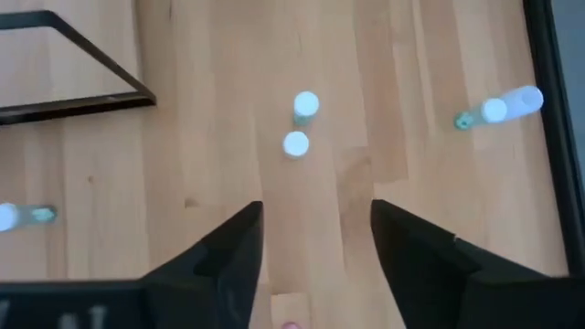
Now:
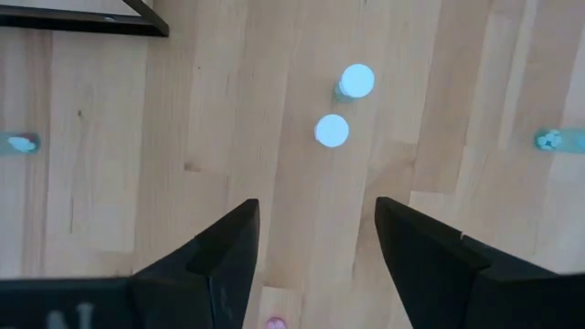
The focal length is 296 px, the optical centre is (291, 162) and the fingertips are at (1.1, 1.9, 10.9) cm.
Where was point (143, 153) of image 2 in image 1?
[147, 201]
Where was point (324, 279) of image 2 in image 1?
[323, 276]
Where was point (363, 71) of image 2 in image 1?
[309, 96]
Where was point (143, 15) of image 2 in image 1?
[138, 89]
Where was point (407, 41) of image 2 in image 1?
[337, 69]
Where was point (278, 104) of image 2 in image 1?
[250, 136]
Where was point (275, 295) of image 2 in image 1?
[284, 301]
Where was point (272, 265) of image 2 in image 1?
[275, 275]
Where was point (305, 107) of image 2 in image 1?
[273, 133]
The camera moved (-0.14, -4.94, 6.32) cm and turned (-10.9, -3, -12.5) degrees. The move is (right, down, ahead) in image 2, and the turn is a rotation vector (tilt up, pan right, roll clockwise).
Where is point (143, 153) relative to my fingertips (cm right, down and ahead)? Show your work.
Match in image 1: (147, 201)
Lens distortion: small
Without the rotation = (147, 201) rotated by (10.9, 3, 12.5) degrees = (166, 115)
Parallax in y = 115 − 153 = -38 px
Pixels from centre = 115 − 162 = -47 px
Depth = (focal length × move down − pixels from centre × move ahead) / parallax = (296 × (-4.94) − (-47) × 6.32) / (-38) = (-1462.24 − (-297.04)) / (-38) = -1165.2 / (-38) = 30.7 cm
Right of the camera ≈ -15.5 cm
Down from the camera ≈ -0.8 cm
From the fingertips = (right, down, depth) − fingertips = (-15.5, -0.8, 30.7) − (1.1, 1.9, 10.9) = (-16.6, -2.7, 19.8) cm
Between the fingers? no
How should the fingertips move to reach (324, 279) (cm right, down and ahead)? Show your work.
Match in image 1: (323, 276)
Lens distortion: small
Without the rotation = (323, 276) rotated by (10.9, 3, 12.5) degrees = (318, 221)
Parallax in y = 221 − 279 = -58 px
Pixels from centre = 221 − 162 = 59 px
Depth = (focal length × move down − pixels from centre × move ahead) / parallax = (296 × (-4.94) − 59 × 6.32) / (-58) = (-1462.24 − 372.88) / (-58) = -1835.12 / (-58) = 31.6 cm
Right of the camera = (x − centre x) × depth / focal length = (324 − 291) × 31.6 / 296 = 3.5 cm
Down from the camera = (y − centre y) × depth / focal length = (279 − 162) × 31.6 / 296 = 12.5 cm
From the fingertips = (right, down, depth) − fingertips = (3.5, 12.5, 31.6) − (1.1, 1.9, 10.9) = (2.4, 10.6, 20.7) cm
Between the fingers? no
